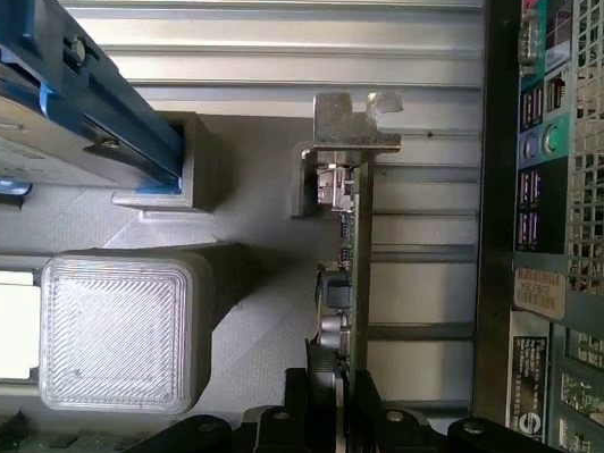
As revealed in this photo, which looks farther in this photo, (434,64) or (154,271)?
(434,64)

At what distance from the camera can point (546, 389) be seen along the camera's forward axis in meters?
0.20

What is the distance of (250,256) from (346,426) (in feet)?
0.36

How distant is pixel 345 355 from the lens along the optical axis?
5.59 inches

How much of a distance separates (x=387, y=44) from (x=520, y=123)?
2.94 inches

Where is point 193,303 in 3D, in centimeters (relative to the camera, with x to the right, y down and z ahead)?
(-2.0, 1.4, 8.0)

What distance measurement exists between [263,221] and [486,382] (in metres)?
0.13

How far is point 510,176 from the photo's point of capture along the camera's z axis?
205mm

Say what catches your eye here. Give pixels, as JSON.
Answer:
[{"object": "gpu", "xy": [345, 253]}]

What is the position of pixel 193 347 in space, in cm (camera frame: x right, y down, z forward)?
(-2.0, 2.2, 8.0)

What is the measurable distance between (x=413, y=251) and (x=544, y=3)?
11.9 centimetres

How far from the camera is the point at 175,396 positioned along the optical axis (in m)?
0.08

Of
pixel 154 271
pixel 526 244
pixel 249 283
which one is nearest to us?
pixel 154 271

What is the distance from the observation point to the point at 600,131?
152 mm

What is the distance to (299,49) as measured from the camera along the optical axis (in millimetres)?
227

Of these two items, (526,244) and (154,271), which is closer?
(154,271)

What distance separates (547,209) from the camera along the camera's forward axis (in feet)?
0.59

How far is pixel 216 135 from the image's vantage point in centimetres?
22.0
